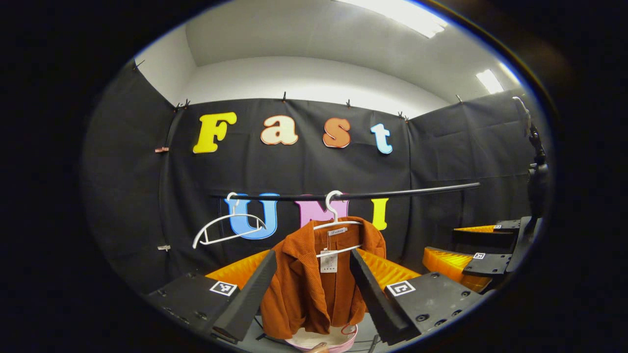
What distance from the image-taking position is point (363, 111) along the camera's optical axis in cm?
108.6

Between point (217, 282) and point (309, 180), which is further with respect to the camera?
point (309, 180)

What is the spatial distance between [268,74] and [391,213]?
6.452 feet

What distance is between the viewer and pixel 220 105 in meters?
0.884

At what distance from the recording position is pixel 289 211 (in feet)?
2.925

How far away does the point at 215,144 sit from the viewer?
841 millimetres

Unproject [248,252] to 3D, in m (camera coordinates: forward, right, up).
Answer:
(0.805, -0.392, -0.504)

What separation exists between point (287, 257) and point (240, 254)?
0.673 meters

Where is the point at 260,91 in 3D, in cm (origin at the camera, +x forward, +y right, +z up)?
(128.6, -53.6, 101.6)

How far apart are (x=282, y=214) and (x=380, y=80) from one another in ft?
7.203

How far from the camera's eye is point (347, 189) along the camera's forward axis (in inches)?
37.30

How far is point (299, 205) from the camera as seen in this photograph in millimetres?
905

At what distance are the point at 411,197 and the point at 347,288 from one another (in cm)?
94.6

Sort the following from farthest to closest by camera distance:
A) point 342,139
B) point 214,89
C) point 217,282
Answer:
point 214,89, point 342,139, point 217,282

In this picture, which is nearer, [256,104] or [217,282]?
[217,282]

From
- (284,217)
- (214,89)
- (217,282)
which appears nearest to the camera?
(217,282)

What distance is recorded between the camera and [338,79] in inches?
58.99

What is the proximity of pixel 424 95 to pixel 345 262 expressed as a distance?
264.8 cm

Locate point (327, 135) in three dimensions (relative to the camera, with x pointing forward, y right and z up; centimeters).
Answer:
(100.0, 9.1, 33.9)

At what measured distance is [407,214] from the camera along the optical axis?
1.017 meters

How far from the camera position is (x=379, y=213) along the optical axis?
973 millimetres

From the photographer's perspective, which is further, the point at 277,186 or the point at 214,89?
the point at 214,89

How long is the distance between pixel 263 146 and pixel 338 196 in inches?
27.49
